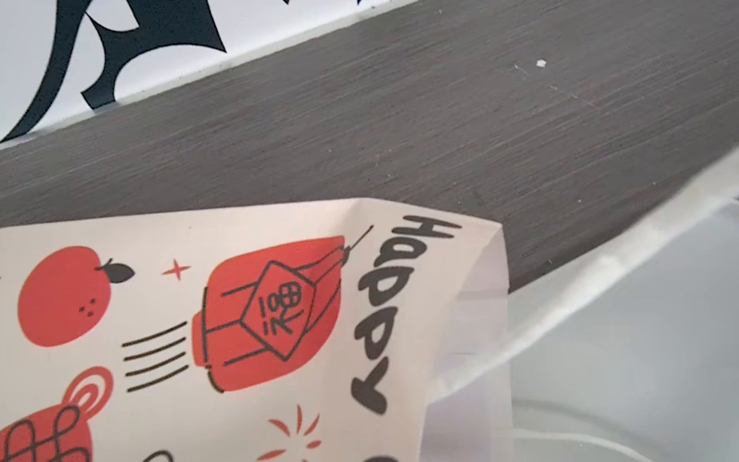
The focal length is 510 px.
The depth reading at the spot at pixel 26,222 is thirty-six centimetres.
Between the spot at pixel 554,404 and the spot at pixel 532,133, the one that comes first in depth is the spot at pixel 554,404.
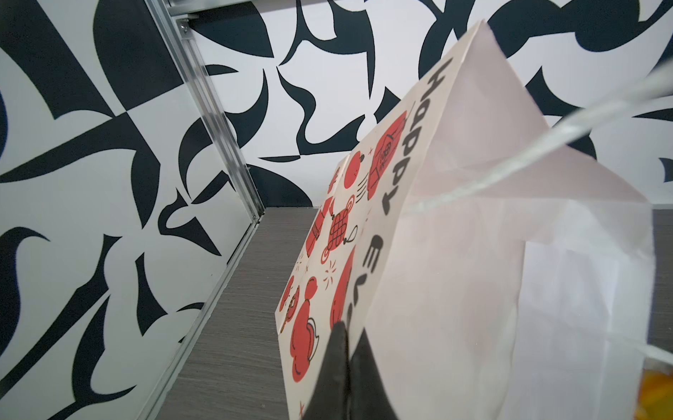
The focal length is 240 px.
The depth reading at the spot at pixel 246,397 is thirty-three centimetres.
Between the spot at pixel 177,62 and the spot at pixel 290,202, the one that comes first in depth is the spot at pixel 177,62.
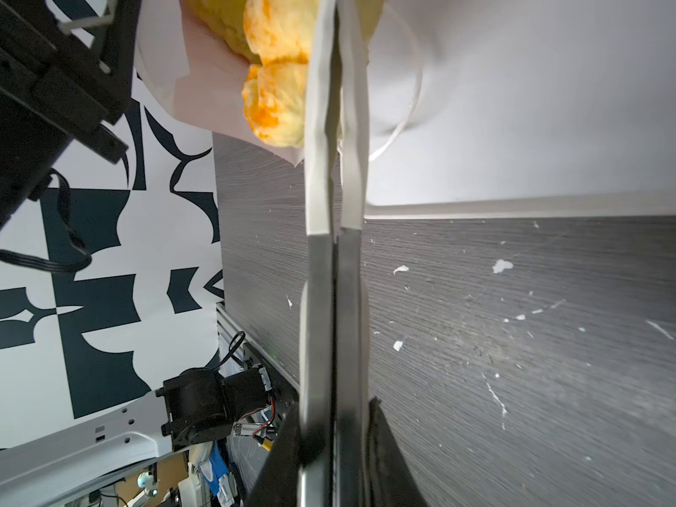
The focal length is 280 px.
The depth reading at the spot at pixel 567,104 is thirteen centimetres.
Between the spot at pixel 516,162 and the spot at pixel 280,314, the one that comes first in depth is the spot at pixel 516,162.
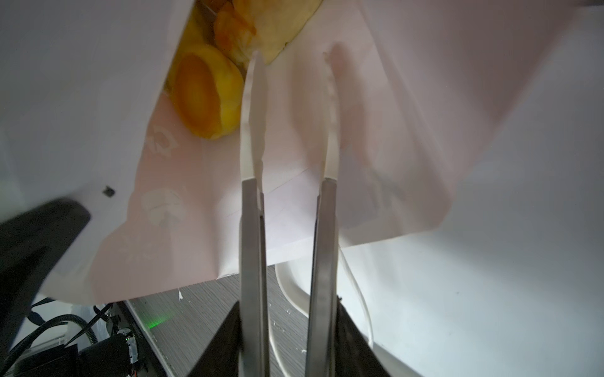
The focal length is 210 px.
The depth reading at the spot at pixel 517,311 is twelve centimetres.
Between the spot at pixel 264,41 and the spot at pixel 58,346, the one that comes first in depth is the spot at pixel 264,41.
